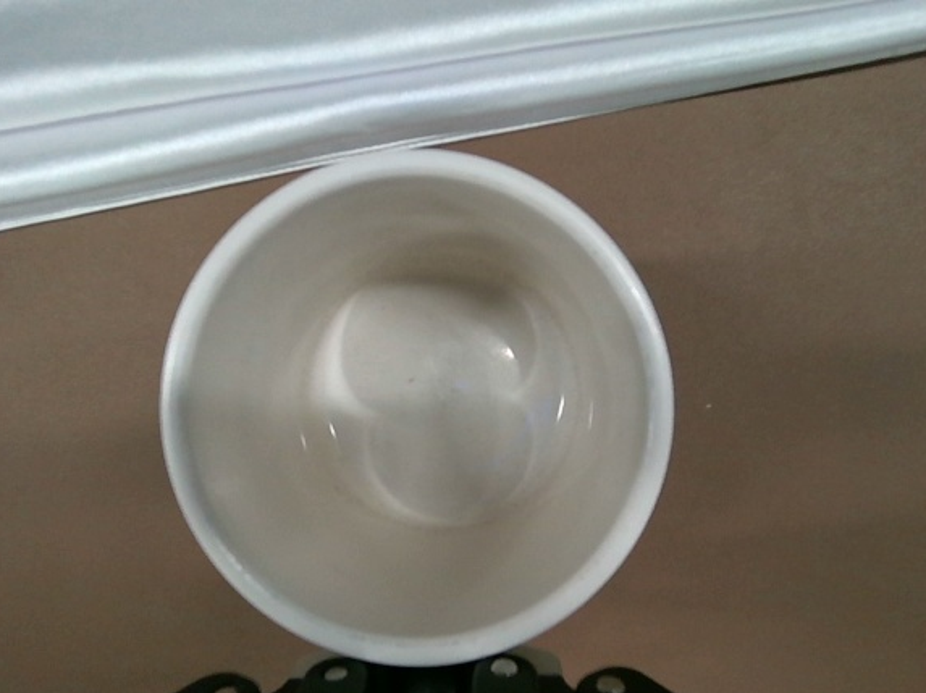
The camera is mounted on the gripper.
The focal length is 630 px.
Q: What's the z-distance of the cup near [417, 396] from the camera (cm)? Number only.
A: 18.9
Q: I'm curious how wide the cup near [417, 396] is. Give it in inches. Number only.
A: 3.6
